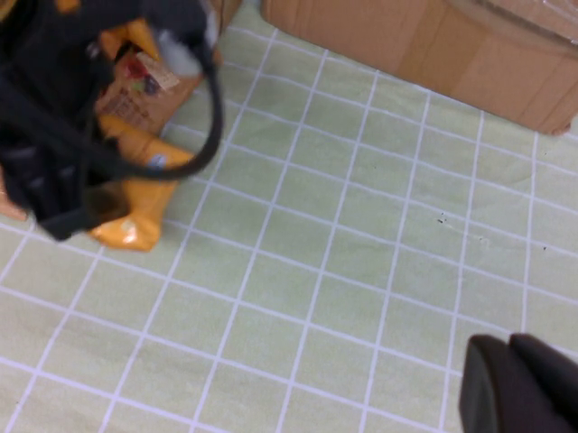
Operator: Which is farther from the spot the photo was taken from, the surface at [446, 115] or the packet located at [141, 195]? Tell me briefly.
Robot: Farther: the surface at [446, 115]
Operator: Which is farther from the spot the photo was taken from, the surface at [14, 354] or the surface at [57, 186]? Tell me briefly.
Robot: Farther: the surface at [14, 354]
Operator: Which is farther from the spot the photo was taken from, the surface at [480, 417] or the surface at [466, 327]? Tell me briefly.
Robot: Farther: the surface at [466, 327]
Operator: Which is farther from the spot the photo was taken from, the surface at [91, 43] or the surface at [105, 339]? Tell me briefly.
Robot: Farther: the surface at [105, 339]
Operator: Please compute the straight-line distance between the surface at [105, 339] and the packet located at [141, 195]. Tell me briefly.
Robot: About 9.3 centimeters, straight-line.
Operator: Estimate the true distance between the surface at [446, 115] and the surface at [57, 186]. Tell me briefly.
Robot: Just about 35.1 centimeters.
